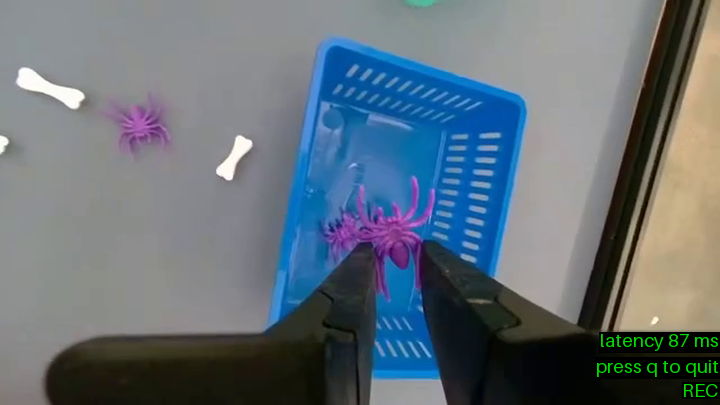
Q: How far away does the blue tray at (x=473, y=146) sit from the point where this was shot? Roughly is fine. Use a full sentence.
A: The z-distance from the camera to the blue tray at (x=473, y=146) is 22 centimeters.
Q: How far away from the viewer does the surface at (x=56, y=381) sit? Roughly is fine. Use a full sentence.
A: The estimated depth of the surface at (x=56, y=381) from the camera is 4 centimeters.
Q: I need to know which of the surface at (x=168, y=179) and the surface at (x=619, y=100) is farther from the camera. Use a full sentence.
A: Of the surface at (x=168, y=179) and the surface at (x=619, y=100), the one sitting further away is the surface at (x=619, y=100).
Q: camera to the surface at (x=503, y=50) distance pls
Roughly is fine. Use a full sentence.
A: The distance from the camera to the surface at (x=503, y=50) is 25 centimeters.
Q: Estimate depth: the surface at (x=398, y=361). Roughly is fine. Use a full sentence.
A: In this image, the depth of the surface at (x=398, y=361) is roughly 19 centimeters.
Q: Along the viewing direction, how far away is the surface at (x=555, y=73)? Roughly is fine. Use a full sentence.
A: Relative to the camera, the surface at (x=555, y=73) sits at a depth of 26 centimeters.
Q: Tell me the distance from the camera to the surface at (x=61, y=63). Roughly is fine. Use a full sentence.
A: Seen from the camera, the surface at (x=61, y=63) lies at a depth of 17 centimeters.
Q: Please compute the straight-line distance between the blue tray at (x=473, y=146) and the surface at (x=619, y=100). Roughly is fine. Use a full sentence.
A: Measured point to point, the blue tray at (x=473, y=146) and the surface at (x=619, y=100) are 16 centimeters apart.
